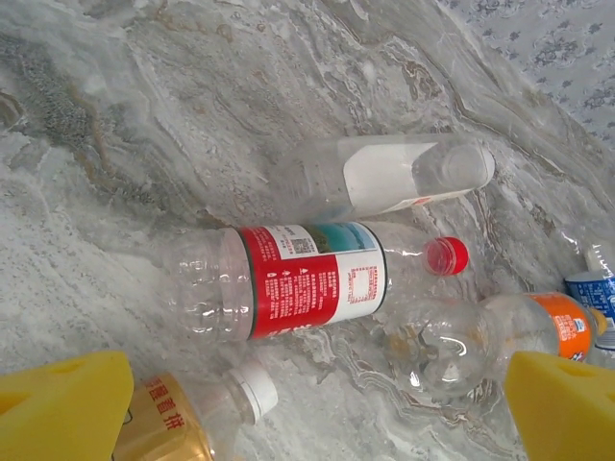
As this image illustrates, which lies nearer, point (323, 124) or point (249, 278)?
point (249, 278)

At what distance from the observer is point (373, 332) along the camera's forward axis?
0.30m

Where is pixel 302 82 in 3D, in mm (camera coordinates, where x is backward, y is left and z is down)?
(-321, 9, -127)

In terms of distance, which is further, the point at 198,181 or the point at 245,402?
the point at 198,181

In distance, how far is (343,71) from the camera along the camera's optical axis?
0.35 metres

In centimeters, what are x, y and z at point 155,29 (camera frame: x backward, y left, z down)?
(-26.7, 11.3, -14.5)

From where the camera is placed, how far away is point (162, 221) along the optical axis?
0.24 m

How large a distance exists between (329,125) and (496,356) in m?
0.23

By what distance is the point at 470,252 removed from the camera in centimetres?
37.4

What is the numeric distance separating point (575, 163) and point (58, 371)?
2.037 ft

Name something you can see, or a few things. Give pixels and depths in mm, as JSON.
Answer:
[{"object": "red-label bottle", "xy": [307, 282], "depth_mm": 213}, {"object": "yellow bottle", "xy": [184, 423], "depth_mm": 167}, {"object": "white-label bottle", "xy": [394, 173], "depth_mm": 266}, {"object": "orange-label bottle", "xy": [500, 331], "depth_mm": 289}]

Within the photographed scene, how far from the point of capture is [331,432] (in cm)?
26.2

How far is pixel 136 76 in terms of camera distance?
0.832ft

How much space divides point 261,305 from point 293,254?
0.112 feet

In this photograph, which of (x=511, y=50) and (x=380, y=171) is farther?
(x=511, y=50)

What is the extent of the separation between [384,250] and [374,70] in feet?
0.69

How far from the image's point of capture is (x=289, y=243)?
0.22 meters

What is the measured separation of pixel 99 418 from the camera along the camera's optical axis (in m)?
0.08
